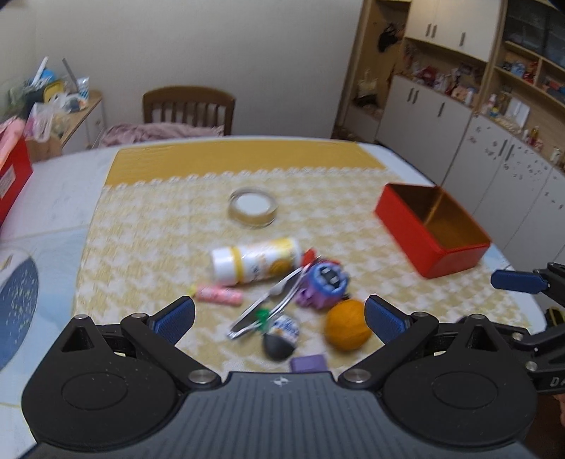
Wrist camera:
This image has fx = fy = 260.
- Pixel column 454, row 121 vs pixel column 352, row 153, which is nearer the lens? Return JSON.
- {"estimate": "pixel column 352, row 153"}
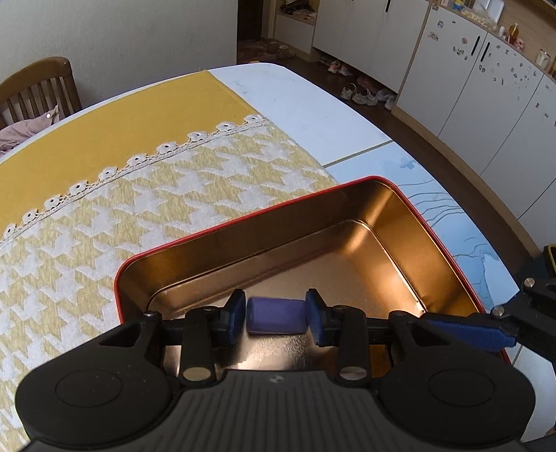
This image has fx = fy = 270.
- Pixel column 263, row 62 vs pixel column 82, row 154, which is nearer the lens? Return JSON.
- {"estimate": "pixel column 82, row 154"}
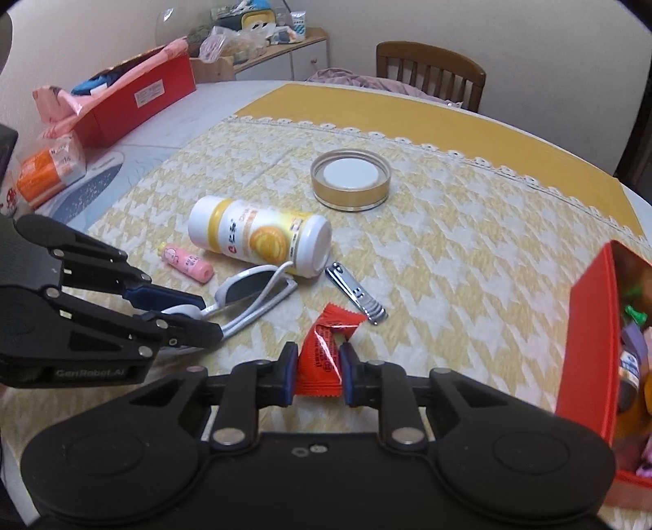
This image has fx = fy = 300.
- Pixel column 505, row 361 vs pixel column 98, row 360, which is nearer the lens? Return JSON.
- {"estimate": "pixel column 98, row 360"}
